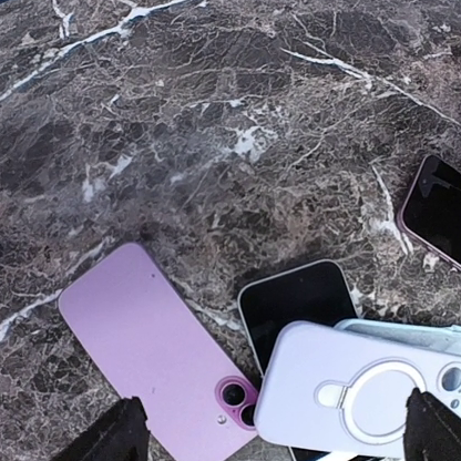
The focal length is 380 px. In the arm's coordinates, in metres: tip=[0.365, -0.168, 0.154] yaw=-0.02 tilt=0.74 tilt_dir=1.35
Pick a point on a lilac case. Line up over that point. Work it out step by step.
Lilac case: at (337, 387)
Where the gripper would land: (237, 372)
Gap right in the picture ≈ 0.054 m
Gap up in the picture ≈ -0.010 m
Picture right, in the arm's axes = (cos(yaw), sin(yaw)) = (cos(-0.02), sin(-0.02)) = (1.000, -0.020)
Picture up, in the arm's axes = (-sin(yaw), cos(yaw)) = (0.020, 1.000)
Move = gap right * picture right + gap up * picture up = 0.054 * (1.000, -0.020) + (-0.010) * (0.020, 1.000) = (0.054, -0.011) m
Goal = tip + move = (0.365, -0.168) + (0.054, -0.011) = (0.419, -0.179) m
Distance to move = sqrt(0.054^2 + (-0.011)^2) = 0.055 m
Lined up to begin with (within 0.02 m)? 0.055 >= 0.02, so no
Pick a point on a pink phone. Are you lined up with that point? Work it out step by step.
Pink phone: at (123, 309)
Where the gripper would land: (237, 372)
Gap right in the picture ≈ -0.071 m
Gap up in the picture ≈ 0.037 m
Picture right, in the arm's axes = (cos(yaw), sin(yaw)) = (cos(-0.02), sin(-0.02)) = (1.000, -0.020)
Picture up, in the arm's axes = (-sin(yaw), cos(yaw)) = (0.020, 1.000)
Move = gap right * picture right + gap up * picture up = -0.071 * (1.000, -0.020) + 0.037 * (0.020, 1.000) = (-0.070, 0.038) m
Goal = tip + move = (0.365, -0.168) + (-0.070, 0.038) = (0.295, -0.130) m
Distance to move = sqrt((-0.070)^2 + 0.038^2) = 0.080 m
Lined up (within 0.02 m)? 0.080 >= 0.02, so no
